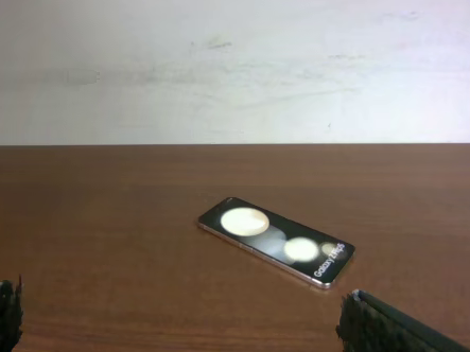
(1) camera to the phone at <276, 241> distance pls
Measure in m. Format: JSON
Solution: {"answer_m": 0.378}
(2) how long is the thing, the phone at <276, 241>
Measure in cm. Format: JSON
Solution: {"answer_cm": 16.9}
